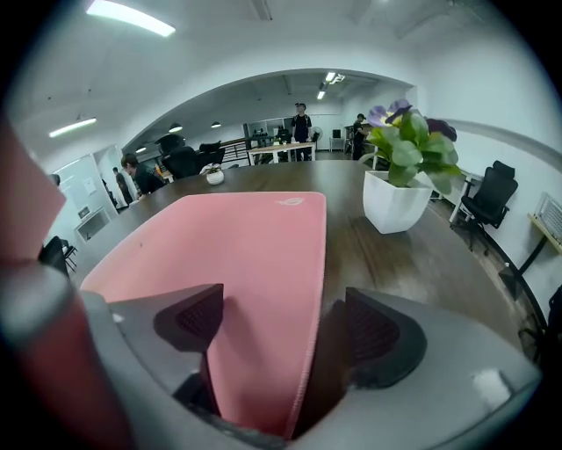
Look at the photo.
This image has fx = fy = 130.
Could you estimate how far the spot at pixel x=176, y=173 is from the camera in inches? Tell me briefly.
40.9 inches or so.
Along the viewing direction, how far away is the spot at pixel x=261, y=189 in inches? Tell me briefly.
Looks like 13.5 inches.
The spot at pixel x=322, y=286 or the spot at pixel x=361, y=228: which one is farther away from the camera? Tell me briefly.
It's the spot at pixel x=361, y=228.
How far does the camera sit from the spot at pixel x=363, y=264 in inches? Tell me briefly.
Estimated at 4.8 inches.
